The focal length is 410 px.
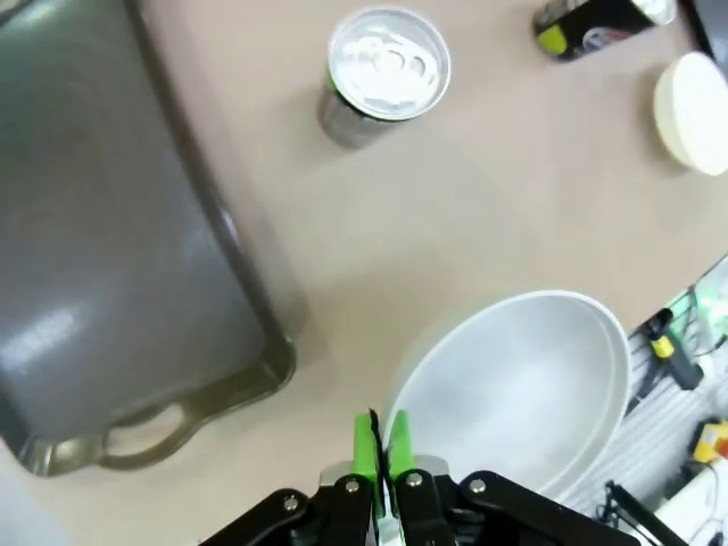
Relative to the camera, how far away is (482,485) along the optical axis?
0.088 m

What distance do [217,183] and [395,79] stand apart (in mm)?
151

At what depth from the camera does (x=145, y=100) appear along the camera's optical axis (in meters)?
0.235

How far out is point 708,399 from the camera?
0.589 metres

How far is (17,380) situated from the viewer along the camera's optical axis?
25.2 cm

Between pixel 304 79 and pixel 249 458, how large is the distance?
0.286m

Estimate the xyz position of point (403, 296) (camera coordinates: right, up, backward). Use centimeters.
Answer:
(2.8, -1.2, -29.4)

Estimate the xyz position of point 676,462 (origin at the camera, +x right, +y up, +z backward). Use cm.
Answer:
(64.1, -37.5, -60.9)

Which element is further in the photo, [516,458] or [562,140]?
[562,140]

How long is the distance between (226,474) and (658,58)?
0.555 m

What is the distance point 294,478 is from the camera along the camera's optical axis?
309mm

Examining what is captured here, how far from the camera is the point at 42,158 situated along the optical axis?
228 millimetres

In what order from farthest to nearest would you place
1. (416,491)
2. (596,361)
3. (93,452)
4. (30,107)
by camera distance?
(93,452) > (30,107) > (596,361) > (416,491)

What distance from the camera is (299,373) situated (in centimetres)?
29.2

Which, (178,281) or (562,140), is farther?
(562,140)

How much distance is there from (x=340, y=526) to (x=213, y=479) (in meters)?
0.266

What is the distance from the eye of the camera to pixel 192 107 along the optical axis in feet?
0.804

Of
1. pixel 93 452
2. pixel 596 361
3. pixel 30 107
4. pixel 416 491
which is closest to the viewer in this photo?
pixel 416 491

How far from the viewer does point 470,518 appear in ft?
0.277

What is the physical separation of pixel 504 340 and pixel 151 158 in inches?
9.51

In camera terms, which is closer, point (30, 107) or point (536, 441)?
point (536, 441)

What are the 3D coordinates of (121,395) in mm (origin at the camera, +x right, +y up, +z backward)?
(-187, -90, -272)

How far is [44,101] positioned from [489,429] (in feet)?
1.164
